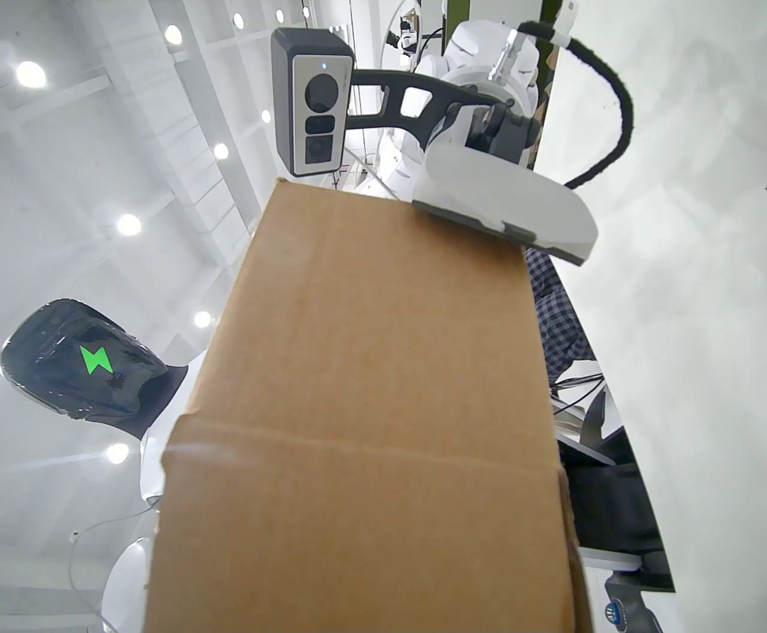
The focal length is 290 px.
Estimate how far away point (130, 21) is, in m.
3.097
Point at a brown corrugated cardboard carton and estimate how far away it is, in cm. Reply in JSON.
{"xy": [361, 460], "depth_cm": 5.4}
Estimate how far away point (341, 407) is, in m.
0.058
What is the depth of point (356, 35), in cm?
559.3
